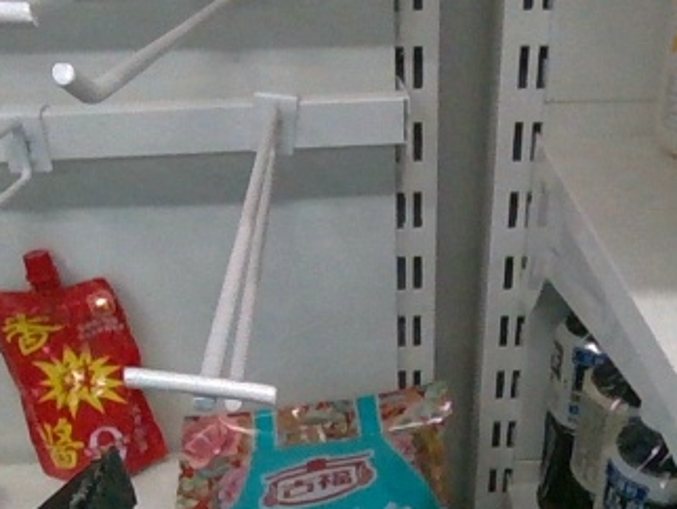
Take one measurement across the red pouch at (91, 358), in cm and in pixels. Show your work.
Physical span ≈ 8.7 cm
Edge pixels: (18, 387), (134, 342)
Span in pixels = √((134 − 18)² + (387 − 342)²) = 124 px
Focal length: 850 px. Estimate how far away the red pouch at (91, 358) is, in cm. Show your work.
Depth = focal length × physical span / span in pixels = 850 × 8.7 / 124 = 59.6 cm
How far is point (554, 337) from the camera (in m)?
0.622
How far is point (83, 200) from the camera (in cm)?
53.9
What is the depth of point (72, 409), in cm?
59.0
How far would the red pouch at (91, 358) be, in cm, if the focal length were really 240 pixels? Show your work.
Depth = focal length × physical span / span in pixels = 240 × 8.7 / 124 = 16.8 cm
